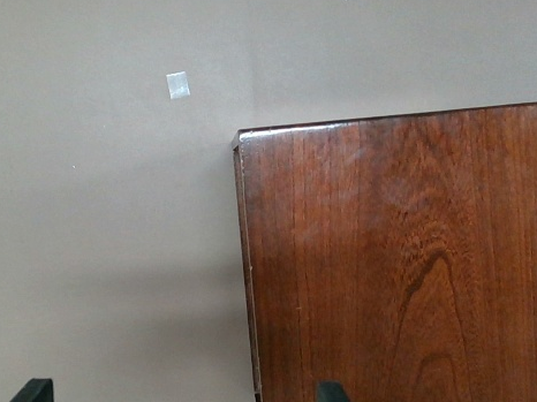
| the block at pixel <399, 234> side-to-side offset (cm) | right by 16.0 |
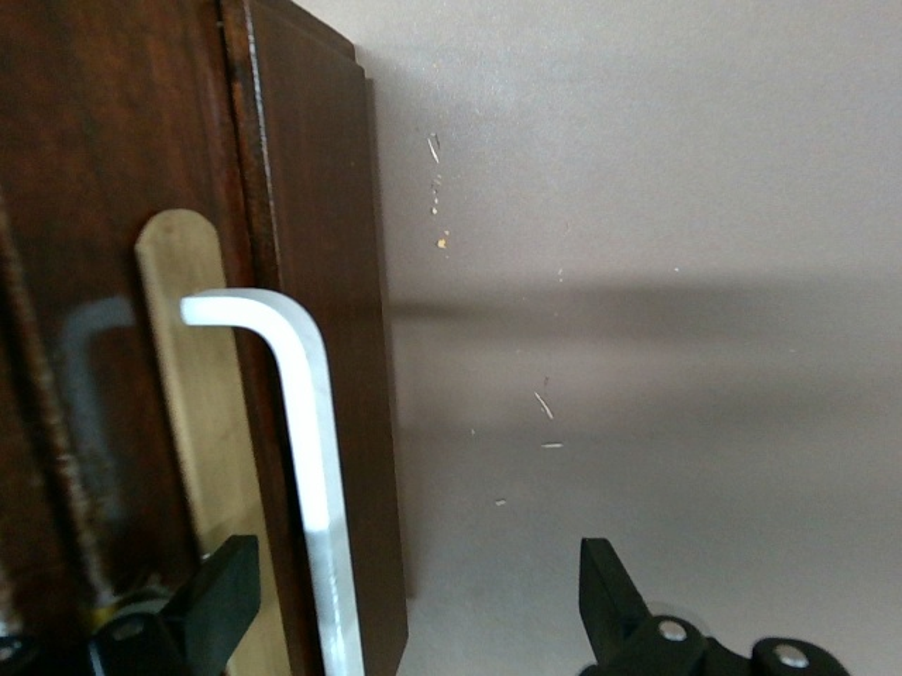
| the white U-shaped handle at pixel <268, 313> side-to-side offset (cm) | left by 3.3 |
